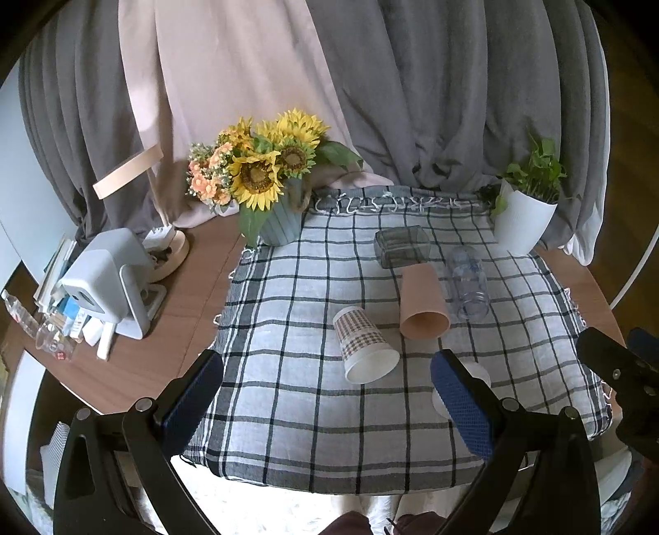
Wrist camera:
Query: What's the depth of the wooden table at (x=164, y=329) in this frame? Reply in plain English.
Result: 42.3 centimeters, roughly.
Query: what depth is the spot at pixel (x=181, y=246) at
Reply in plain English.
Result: Roughly 55.5 centimeters from the viewpoint.
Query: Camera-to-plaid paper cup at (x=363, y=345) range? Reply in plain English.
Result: It's about 29.8 centimeters away.
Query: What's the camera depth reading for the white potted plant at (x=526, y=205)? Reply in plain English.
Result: The camera is 37.0 centimeters from the white potted plant at (x=526, y=205).
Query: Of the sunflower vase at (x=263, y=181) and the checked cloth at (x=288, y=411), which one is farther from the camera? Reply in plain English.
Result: The sunflower vase is the more distant one.
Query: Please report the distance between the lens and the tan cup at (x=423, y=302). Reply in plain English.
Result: Estimated at 33.0 centimeters.
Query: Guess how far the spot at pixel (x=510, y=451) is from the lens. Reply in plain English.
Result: Approximately 4.2 centimeters.
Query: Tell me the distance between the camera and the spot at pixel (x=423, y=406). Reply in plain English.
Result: That's 29.2 centimeters.
